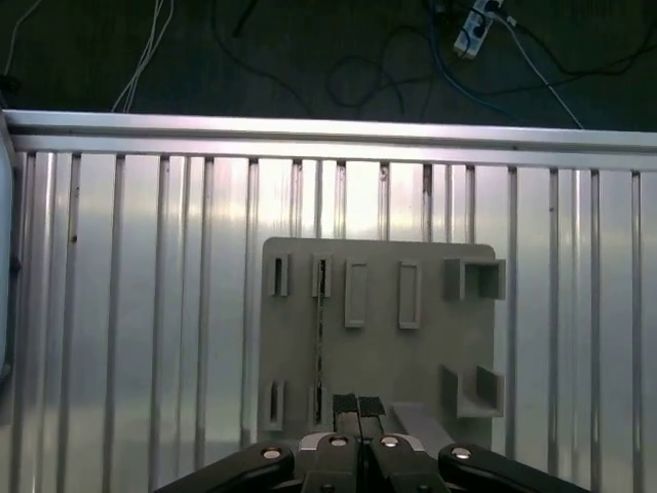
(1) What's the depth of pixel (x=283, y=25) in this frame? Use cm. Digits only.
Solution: 121
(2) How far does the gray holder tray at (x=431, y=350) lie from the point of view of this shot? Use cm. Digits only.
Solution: 36
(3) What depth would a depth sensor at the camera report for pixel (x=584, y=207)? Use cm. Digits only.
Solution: 38
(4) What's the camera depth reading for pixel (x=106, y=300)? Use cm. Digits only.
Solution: 36
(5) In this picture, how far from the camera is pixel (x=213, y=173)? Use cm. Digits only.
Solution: 37
